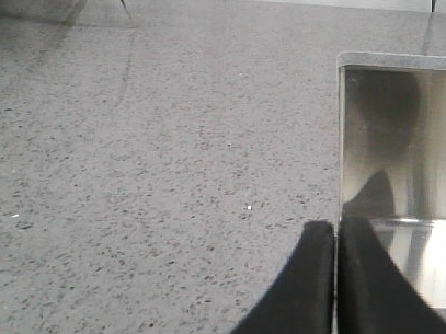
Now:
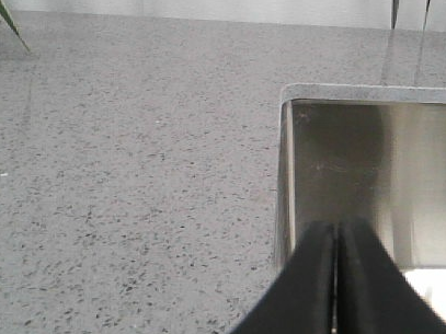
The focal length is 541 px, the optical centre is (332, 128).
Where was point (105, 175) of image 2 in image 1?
[206, 108]
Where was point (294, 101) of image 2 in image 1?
[346, 66]
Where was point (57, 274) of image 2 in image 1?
[183, 164]
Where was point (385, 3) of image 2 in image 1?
out of view
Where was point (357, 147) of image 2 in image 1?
[399, 108]
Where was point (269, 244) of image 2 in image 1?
[335, 156]
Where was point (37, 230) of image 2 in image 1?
[163, 139]
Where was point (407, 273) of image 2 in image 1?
[439, 224]
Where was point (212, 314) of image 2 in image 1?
[297, 193]
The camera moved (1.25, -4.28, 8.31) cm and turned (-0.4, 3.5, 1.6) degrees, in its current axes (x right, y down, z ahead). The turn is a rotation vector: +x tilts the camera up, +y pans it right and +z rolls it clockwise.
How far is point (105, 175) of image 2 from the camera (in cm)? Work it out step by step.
Same point in image 1: (206, 108)
Lens distortion: small
With the camera's turn undone = (206, 108) rotated by (0.4, -3.5, -1.6) degrees = (170, 108)
Shift in y = 108 - 175 = -67 px
Pixels from centre = 108 - 128 = -20 px
Depth = (focal length * move down - pixels from centre * move ahead) / shift = (541 * (-4.28) - (-20) * 8.31) / (-67) = (-2315.48 - (-166.2)) / (-67) = -2149.28 / (-67) = 32.1 cm
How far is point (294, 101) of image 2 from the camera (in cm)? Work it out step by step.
Same point in image 1: (346, 66)
Lens distortion: small
With the camera's turn undone = (346, 66) rotated by (0.4, -3.5, -1.6) degrees = (311, 62)
Shift in y = 62 - 101 = -39 px
Pixels from centre = 62 - 128 = -66 px
Depth = (focal length * move down - pixels from centre * move ahead) / shift = (541 * (-4.28) - (-66) * 8.31) / (-39) = (-2315.48 - (-548.46)) / (-39) = -1767.02 / (-39) = 45.3 cm
